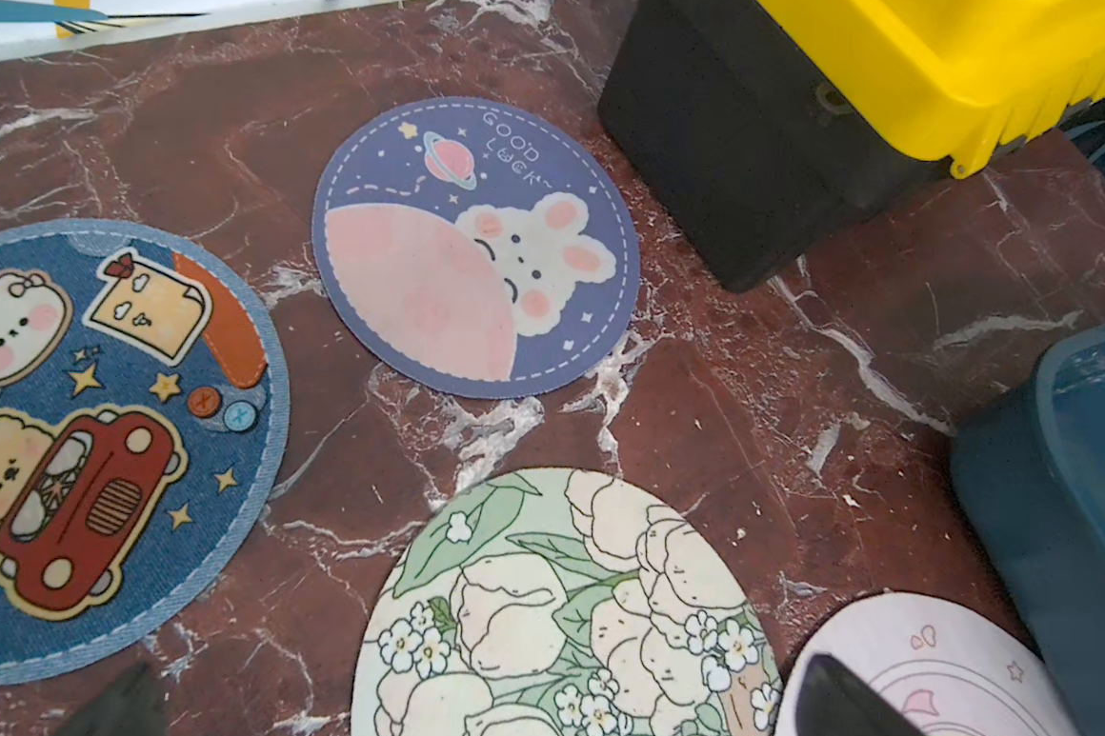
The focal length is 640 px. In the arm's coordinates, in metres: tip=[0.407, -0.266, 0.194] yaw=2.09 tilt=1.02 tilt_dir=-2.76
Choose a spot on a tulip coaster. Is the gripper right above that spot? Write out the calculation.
Tulip coaster: at (567, 674)
Going straight down, the gripper lands at: (382, 708)
Gap right in the picture ≈ 0.074 m
Gap up in the picture ≈ 0.011 m
Picture right, in the arm's axes = (cos(yaw), sin(yaw)) = (cos(2.09), sin(2.09)) = (-0.496, 0.868)
Picture up, in the arm's axes = (-sin(yaw), cos(yaw)) = (-0.868, -0.496)
Move = gap right · picture right + gap up · picture up = 0.074 · (-0.496, 0.868) + 0.011 · (-0.868, -0.496) = (-0.046, 0.059) m
Target = tip + move = (0.407, -0.266) + (-0.046, 0.059) = (0.361, -0.207) m
Length of the move = √((-0.046)² + 0.059²) = 0.075 m
Lined up (within 0.02 m)? 0.075 ≥ 0.02, so no
